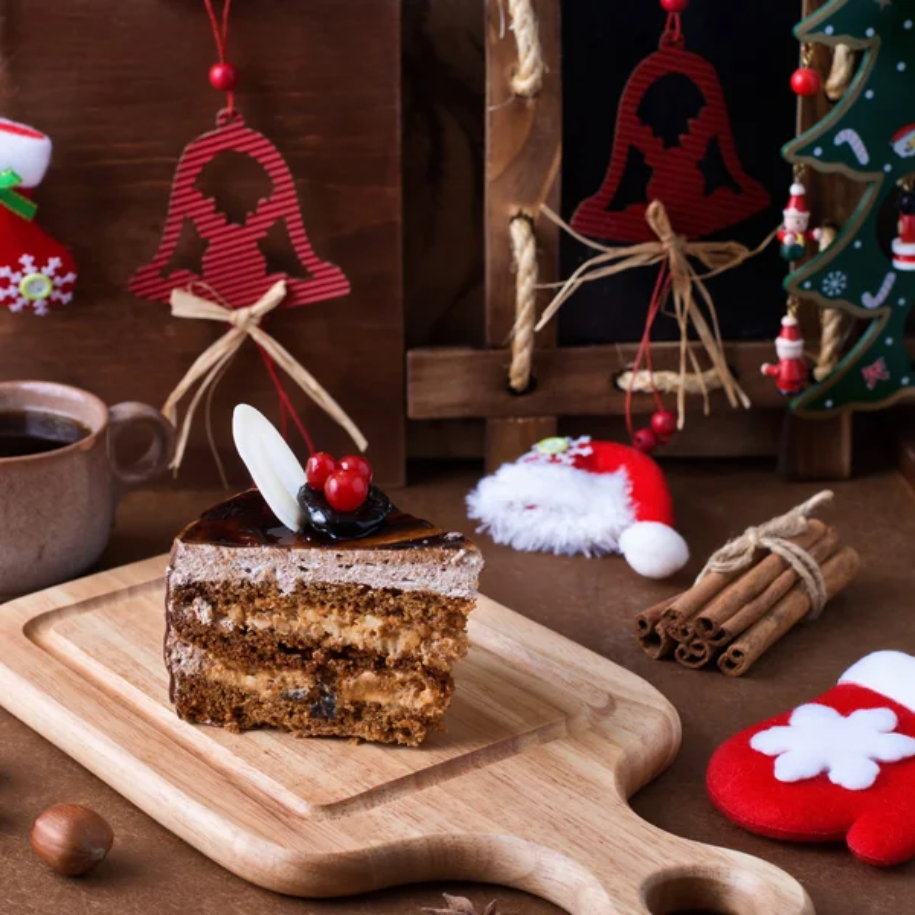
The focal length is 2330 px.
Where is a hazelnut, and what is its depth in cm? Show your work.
Location: (72, 839)
Opposite edges: (32, 831), (110, 847)
Apparent size = sqrt((110 - 32)**2 + (847 - 831)**2) = 80 px
True size ~ 2.1 cm
Depth = focal length * true size / apparent size = 2330 * 2.1 / 80 = 61.2 cm
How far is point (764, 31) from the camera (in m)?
0.80
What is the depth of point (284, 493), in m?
0.67
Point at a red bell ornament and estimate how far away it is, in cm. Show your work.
Location: (235, 238)
Opposite edges: (185, 150), (287, 307)
Apparent size = sqrt((287 - 185)**2 + (307 - 150)**2) = 187 px
True size ~ 6.5 cm
Depth = focal length * true size / apparent size = 2330 * 6.5 / 187 = 81.0 cm
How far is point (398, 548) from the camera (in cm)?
65.8
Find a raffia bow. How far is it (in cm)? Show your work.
Location: (680, 292)
Opposite edges: (543, 206), (748, 398)
Apparent size = sqrt((748 - 543)**2 + (398 - 206)**2) = 281 px
True size ~ 9.8 cm
Depth = focal length * true size / apparent size = 2330 * 9.8 / 281 = 81.3 cm
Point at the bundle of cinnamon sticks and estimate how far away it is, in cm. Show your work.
Location: (744, 606)
Opposite edges: (650, 654), (854, 551)
Apparent size = sqrt((854 - 650)**2 + (654 - 551)**2) = 229 px
True size ~ 7.1 cm
Depth = focal length * true size / apparent size = 2330 * 7.1 / 229 = 72.2 cm
